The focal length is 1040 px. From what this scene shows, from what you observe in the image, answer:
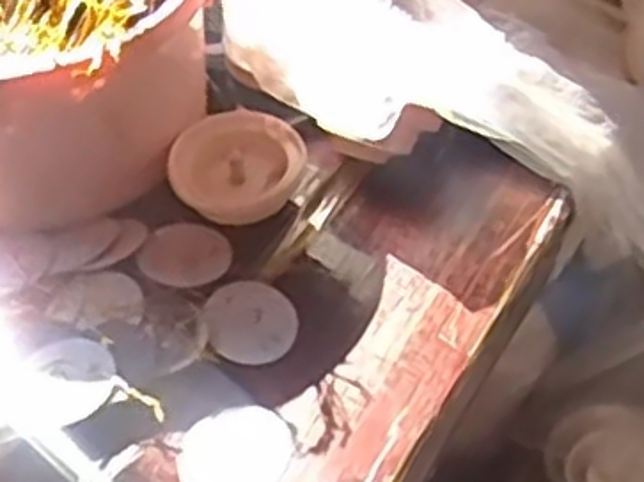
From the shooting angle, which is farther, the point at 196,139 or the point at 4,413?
the point at 196,139

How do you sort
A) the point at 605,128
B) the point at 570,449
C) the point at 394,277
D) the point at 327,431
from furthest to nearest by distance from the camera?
1. the point at 570,449
2. the point at 605,128
3. the point at 394,277
4. the point at 327,431

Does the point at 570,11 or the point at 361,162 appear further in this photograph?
the point at 570,11

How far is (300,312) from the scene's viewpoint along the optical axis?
1.920ft

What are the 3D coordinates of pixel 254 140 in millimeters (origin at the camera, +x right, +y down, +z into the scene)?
(-41, -62, 639)

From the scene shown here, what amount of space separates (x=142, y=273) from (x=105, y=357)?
0.060 metres

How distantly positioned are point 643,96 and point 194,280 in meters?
0.347

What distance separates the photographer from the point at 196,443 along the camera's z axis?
0.531 metres

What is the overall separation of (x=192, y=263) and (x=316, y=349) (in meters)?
0.092

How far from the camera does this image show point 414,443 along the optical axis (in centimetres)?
53.3

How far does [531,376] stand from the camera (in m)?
0.781

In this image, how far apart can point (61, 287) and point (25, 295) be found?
0.019 m

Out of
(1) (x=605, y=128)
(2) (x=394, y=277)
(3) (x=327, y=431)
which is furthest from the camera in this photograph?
(1) (x=605, y=128)

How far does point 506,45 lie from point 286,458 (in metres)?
0.315

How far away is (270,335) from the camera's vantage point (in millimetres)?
574

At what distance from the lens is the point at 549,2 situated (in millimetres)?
795

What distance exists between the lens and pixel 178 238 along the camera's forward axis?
611mm

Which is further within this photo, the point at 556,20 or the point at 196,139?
the point at 556,20

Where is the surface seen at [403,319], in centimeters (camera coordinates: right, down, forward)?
(4.5, 4.3, 58.0)

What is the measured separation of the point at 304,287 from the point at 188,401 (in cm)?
9.5

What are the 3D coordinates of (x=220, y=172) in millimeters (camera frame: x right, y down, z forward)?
(-60, -41, 626)

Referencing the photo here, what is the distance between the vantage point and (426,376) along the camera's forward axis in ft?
1.819

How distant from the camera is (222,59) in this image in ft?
2.279
